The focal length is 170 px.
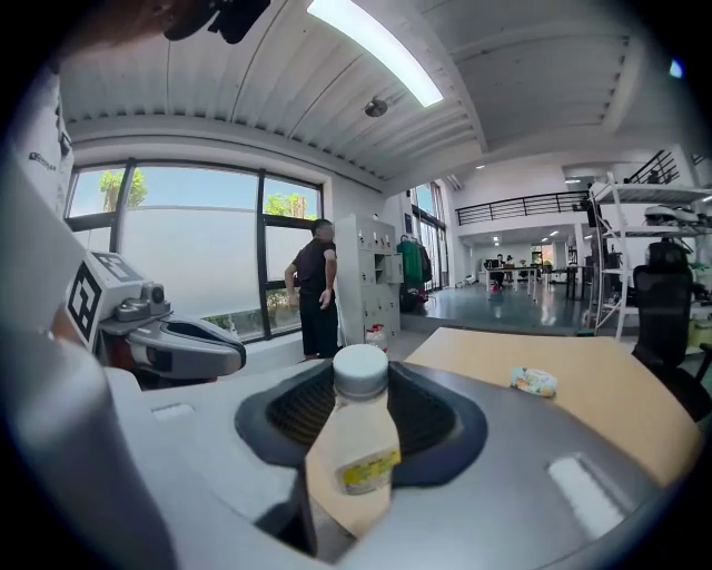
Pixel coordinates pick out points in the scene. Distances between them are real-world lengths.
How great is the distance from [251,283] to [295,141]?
180.0 cm

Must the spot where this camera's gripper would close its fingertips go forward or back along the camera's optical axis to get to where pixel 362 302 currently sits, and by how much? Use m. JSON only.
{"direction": "forward", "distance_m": 1.811}

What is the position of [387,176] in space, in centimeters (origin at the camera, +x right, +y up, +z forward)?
(46.1, 189.7, 265.3)

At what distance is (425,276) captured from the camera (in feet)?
10.470

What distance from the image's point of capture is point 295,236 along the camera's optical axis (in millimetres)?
2108

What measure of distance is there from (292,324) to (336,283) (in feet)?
2.659

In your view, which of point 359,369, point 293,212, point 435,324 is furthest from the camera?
point 435,324

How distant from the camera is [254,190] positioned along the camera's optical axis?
5.621 feet

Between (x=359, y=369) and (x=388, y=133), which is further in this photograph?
(x=388, y=133)

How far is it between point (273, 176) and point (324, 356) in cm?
225.8

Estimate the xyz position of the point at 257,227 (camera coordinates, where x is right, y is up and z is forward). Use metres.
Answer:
(-1.220, 0.663, 1.739)

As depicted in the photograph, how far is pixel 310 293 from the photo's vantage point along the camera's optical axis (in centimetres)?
140.9

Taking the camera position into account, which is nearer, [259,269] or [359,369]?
[359,369]

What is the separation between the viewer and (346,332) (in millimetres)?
2111

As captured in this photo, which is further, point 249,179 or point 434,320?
point 434,320

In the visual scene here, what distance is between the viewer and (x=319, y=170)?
6.525 feet

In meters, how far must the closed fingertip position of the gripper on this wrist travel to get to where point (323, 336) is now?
1.419

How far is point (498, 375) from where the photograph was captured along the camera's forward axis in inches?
16.66

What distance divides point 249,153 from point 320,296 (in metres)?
1.792

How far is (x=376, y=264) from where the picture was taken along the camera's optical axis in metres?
2.247

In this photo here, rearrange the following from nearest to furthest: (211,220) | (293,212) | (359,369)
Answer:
(359,369), (211,220), (293,212)

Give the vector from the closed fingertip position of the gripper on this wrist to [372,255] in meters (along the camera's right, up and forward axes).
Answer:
(0.139, 0.408, 1.956)

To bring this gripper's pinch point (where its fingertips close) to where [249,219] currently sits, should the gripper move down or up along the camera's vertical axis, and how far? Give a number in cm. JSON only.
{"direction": "up", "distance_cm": 81.7}

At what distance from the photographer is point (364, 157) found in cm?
210.6

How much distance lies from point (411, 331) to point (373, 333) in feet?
4.220

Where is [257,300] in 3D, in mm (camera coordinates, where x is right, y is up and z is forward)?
(-1230, -189, 1803)

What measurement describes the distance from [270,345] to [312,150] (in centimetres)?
243.8
